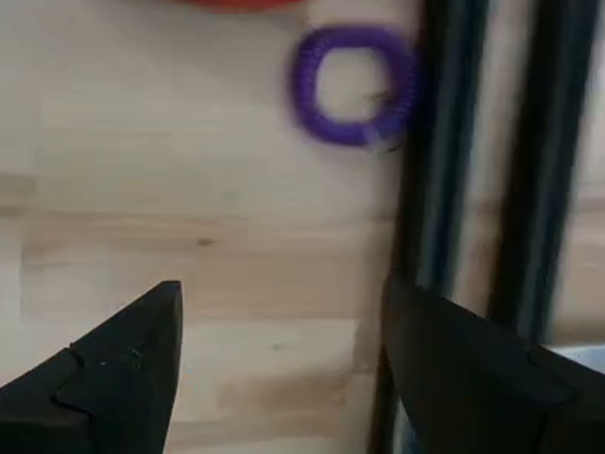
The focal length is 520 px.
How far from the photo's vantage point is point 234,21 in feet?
0.657

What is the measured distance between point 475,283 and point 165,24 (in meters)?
0.181

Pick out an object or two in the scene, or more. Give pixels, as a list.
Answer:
- purple ring [356,84]

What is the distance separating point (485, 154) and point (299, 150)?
0.086 m

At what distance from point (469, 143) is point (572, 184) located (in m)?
0.060

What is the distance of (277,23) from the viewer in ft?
0.677

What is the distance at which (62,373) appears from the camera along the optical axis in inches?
2.49

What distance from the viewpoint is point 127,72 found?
0.190 metres

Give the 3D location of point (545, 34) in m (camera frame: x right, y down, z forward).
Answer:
(0.105, -0.084, 0.237)

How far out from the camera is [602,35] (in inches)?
9.64

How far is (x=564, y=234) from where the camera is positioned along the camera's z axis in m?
0.255

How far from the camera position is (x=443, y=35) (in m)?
0.218

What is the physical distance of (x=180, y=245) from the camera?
209 mm

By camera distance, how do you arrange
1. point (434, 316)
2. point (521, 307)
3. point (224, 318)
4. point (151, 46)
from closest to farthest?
1. point (434, 316)
2. point (151, 46)
3. point (224, 318)
4. point (521, 307)

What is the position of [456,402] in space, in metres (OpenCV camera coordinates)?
(0.023, 0.027, 0.082)

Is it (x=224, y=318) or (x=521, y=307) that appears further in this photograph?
(x=521, y=307)

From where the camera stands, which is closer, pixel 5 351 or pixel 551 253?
pixel 5 351
